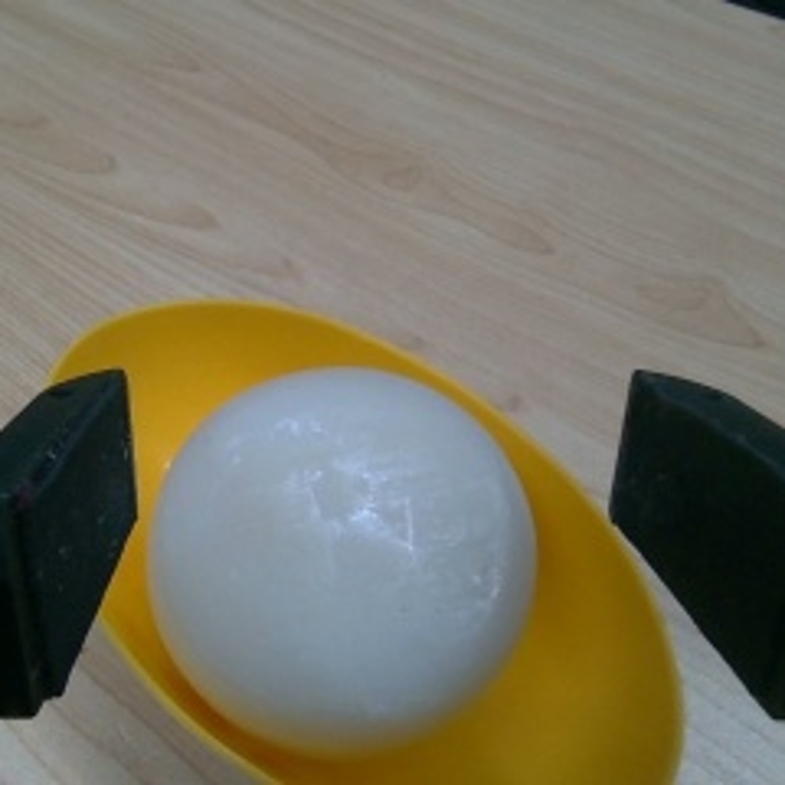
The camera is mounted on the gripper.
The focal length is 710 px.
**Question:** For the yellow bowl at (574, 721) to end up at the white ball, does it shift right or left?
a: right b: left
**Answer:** b

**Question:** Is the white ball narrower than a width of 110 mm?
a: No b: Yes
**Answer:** b

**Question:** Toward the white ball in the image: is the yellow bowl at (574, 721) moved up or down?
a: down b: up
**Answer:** b

